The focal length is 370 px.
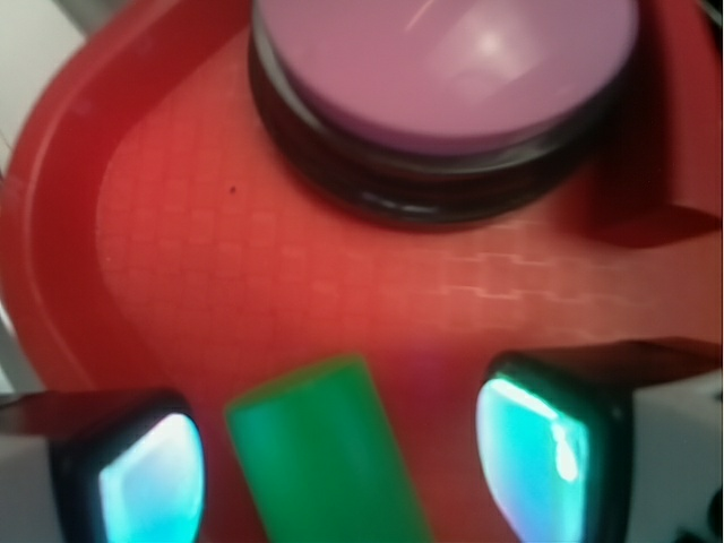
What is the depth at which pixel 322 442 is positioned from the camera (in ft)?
0.199

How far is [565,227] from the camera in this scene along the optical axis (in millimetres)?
86

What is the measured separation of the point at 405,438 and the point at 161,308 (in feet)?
0.216

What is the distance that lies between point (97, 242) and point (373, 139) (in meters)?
0.076

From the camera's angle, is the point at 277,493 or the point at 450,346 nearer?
the point at 277,493

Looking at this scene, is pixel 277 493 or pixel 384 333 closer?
pixel 277 493

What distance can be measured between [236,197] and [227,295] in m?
0.024

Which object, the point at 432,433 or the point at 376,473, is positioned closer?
the point at 376,473

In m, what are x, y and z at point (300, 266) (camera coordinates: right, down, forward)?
(-0.010, -0.003, 0.089)

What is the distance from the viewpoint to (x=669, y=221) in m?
0.064

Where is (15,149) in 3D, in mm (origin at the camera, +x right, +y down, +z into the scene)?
(-80, -31, 82)

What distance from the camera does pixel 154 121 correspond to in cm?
9.6

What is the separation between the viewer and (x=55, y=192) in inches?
3.40

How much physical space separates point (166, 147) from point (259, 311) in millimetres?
49

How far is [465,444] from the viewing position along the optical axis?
0.083 metres

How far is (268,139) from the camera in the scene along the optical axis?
0.093 m

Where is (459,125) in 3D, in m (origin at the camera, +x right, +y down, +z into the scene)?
(0.018, -0.024, 0.058)

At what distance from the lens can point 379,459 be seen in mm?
63

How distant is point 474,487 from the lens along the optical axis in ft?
0.267

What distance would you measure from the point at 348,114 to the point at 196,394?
70 millimetres
